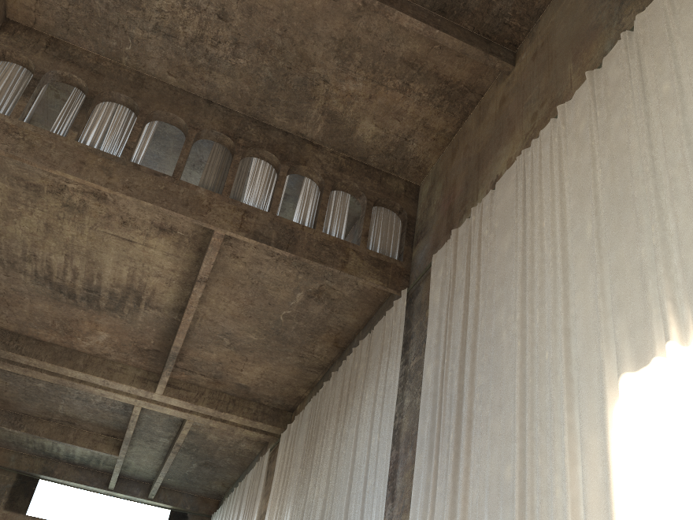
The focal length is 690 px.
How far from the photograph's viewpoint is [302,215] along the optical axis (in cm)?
1325

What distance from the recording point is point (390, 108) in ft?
42.7

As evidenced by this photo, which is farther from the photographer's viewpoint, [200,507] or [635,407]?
[200,507]

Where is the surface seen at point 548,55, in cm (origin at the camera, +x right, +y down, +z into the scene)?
(293, -293, 1039)

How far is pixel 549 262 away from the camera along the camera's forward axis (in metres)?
7.79

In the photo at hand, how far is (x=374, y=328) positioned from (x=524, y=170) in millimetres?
5114

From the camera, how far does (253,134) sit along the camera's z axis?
1340 cm

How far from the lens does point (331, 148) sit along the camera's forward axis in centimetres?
1395

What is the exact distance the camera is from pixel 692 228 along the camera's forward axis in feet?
18.8

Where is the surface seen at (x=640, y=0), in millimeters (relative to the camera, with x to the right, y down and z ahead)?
(3415, -2984, 8366)

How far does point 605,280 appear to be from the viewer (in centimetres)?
667

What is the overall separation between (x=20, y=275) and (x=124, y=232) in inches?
130

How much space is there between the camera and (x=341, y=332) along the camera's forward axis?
1502cm

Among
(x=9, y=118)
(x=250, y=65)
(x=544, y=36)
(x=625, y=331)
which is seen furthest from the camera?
(x=250, y=65)

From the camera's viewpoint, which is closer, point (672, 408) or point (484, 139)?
point (672, 408)

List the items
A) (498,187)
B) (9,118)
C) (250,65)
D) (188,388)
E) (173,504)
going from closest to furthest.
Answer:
(498,187)
(9,118)
(250,65)
(188,388)
(173,504)

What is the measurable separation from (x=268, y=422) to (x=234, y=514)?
14.9ft

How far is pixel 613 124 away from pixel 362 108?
6.21 m

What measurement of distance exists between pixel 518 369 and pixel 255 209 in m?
6.41

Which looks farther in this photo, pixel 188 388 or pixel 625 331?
pixel 188 388

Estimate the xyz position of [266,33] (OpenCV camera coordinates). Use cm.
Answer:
(-133, -375, 1219)

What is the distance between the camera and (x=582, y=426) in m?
6.05

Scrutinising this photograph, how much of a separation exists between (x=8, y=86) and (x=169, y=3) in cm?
310
